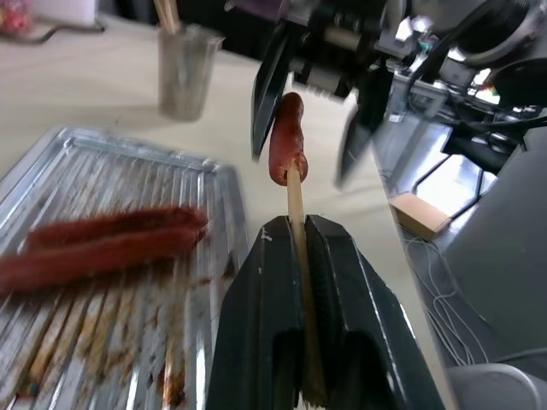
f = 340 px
is the camera less than 20 cm away from pixel [331, 209]
Reply YES or NO.

NO.

what depth is the sausage at [285, 139] at
Use cm.

15.0 cm.

Find the depth of the wooden skewer at [297, 206]. Use cm.

10.9 cm.

what depth is pixel [180, 343] at
Use cm.

14.2 cm.

What's the distance from my viewpoint to pixel [46, 151]? Use cm.

23.0 cm.

closer to camera: pixel [214, 214] or pixel [66, 257]?

Pixel [66, 257].

How far is pixel [293, 154] from me, looking through this camera? Use cm.

14.2 cm.

Give the depth of pixel [509, 38] relative to the camera. Use cm.

24.8 cm.

